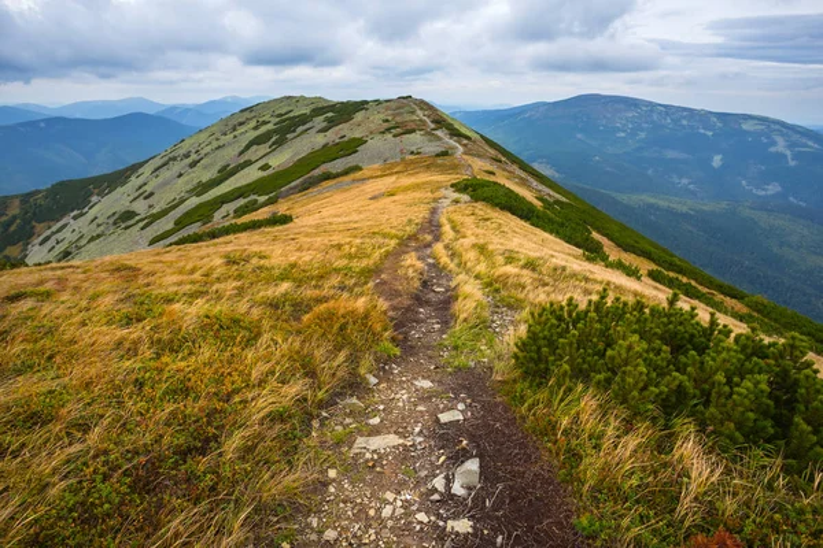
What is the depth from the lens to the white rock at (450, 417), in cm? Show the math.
Edge pixels: (437, 418), (462, 414)
Physical span parallel to the image plane ~ 36.0 cm
Apparent span = sqrt((462 - 437)**2 + (418 - 414)**2) = 25 px
Focal length ~ 380 px
Depth = focal length * physical span / apparent span = 380 * 36.0 / 25 = 547.2 cm
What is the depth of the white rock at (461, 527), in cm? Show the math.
Edge pixels: (446, 526), (473, 525)
Physical span parallel to the image plane ~ 26.7 cm
Apparent span = sqrt((473 - 446)**2 + (526 - 525)**2) = 27 px
Depth = focal length * physical span / apparent span = 380 * 26.7 / 27 = 375.8 cm
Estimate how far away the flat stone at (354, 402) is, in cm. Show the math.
Edge pixels: (340, 403), (364, 404)
Physical span parallel to the image plane ~ 36.7 cm
Apparent span = sqrt((364 - 340)**2 + (404 - 403)**2) = 24 px
Depth = focal length * physical span / apparent span = 380 * 36.7 / 24 = 581.1 cm
